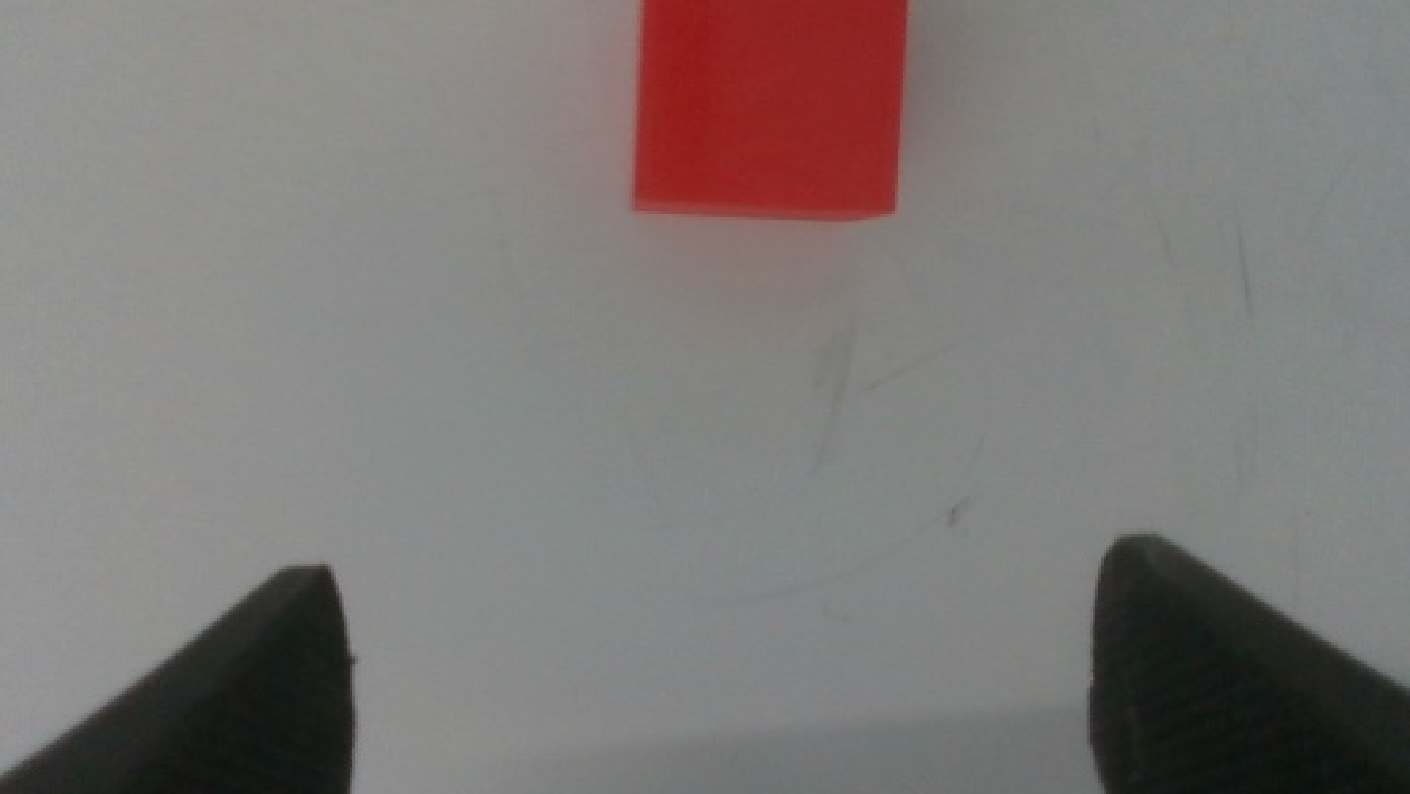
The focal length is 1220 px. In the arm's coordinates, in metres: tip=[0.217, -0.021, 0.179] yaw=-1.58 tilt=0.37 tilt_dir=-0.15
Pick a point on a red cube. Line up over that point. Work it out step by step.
Red cube: at (774, 9)
Going straight down, the gripper lands at: (683, 455)
Offset right in the picture ≈ 0.017 m
Offset up in the picture ≈ 0.084 m
Picture right, in the arm's axes = (cos(yaw), sin(yaw)) = (cos(-1.58), sin(-1.58)) = (-0.009, -1.000)
Picture up, in the arm's axes = (-sin(yaw), cos(yaw)) = (1.000, -0.009)
Move = offset right × picture right + offset up × picture up = 0.017 × (-0.009, -1.000) + 0.084 × (1.000, -0.009) = (0.084, -0.018) m
New position = tip + move = (0.217, -0.021) + (0.084, -0.018) = (0.301, -0.039) m
Length of the move = √(0.084² + (-0.018)²) = 0.086 m
Lined up already (within 0.02 m)? 0.086 ≥ 0.02, so no
